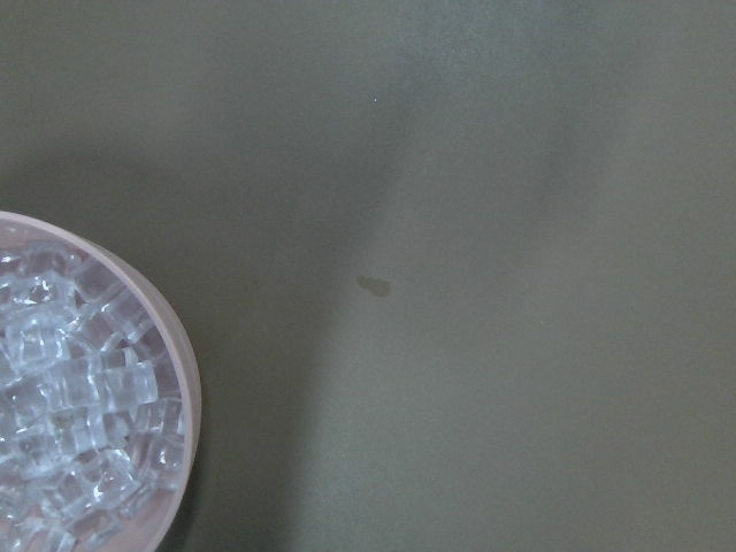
Prompt: Guess how far the surface at 145,58 is from the lens.
Response: Roughly 33.2 centimeters.

Prompt: How much distance separates the camera from the surface at 529,140?
Response: Roughly 33.2 centimeters.

Prompt: distance camera the surface at 113,174
Response: Roughly 33.6 centimeters.

Prompt: Tell me which of the surface at 353,404 and the surface at 140,284 is more distant from the lens.
Response: The surface at 353,404.

